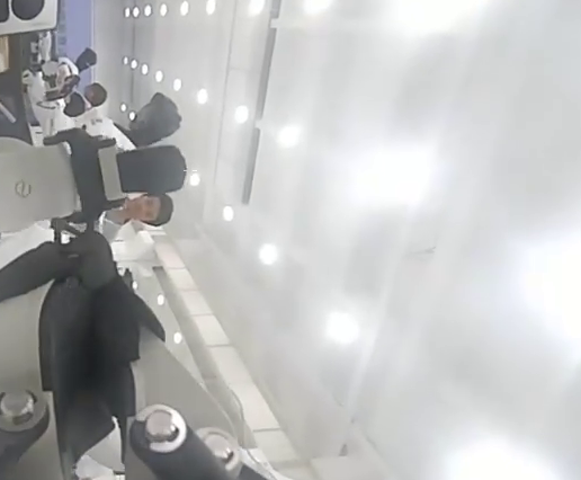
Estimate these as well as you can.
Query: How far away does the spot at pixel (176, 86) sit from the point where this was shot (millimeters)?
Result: 7222
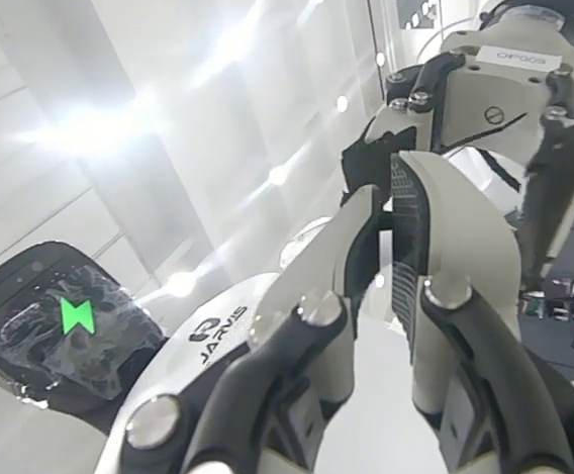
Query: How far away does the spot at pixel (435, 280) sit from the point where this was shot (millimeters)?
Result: 86
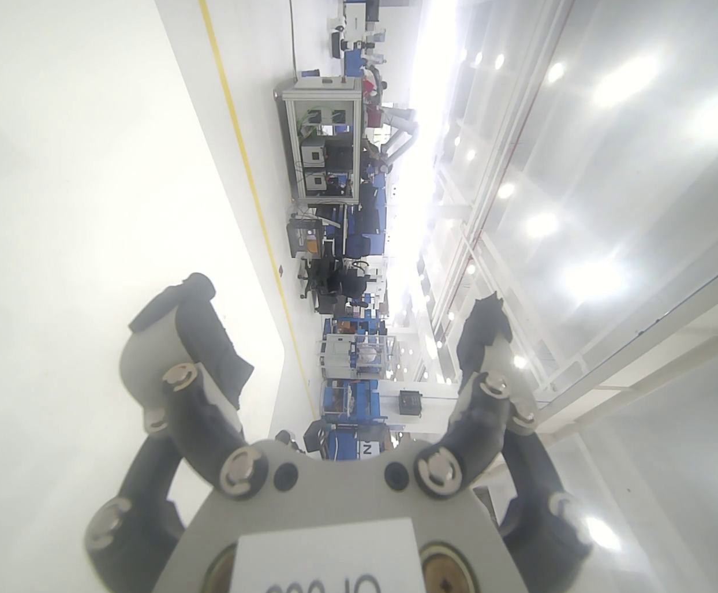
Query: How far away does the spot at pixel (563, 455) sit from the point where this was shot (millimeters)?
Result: 4731
